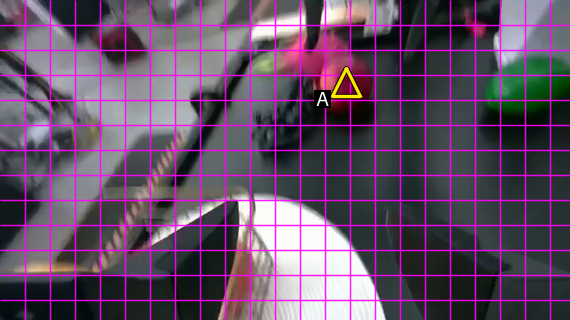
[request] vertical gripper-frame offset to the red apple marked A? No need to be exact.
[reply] Up: 1 inch
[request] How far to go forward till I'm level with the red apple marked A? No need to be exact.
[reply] 13 inches
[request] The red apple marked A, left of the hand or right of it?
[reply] Right
